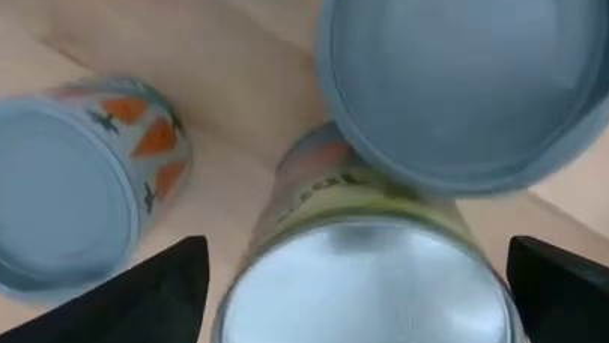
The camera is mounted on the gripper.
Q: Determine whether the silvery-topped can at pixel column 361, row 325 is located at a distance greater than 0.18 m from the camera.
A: No
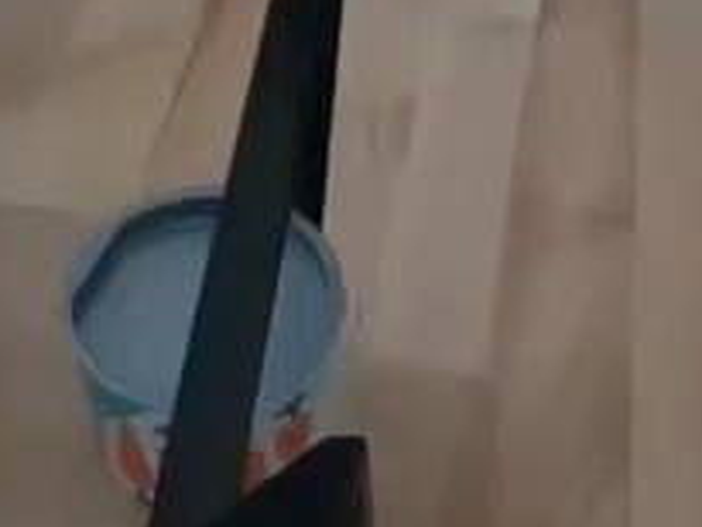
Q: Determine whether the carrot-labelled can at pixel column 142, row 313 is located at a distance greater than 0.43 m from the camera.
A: No
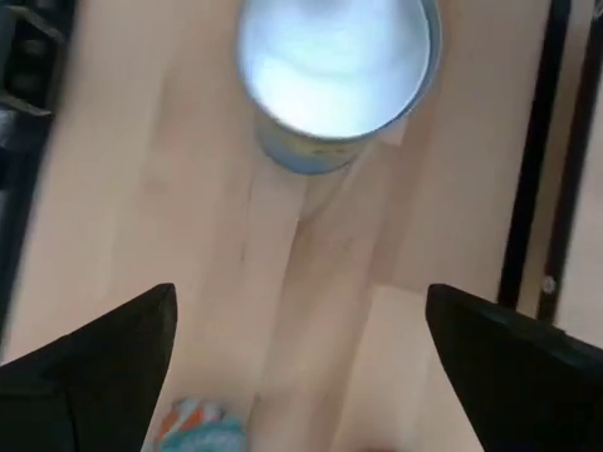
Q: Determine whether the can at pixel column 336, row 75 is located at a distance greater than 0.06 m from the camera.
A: Yes
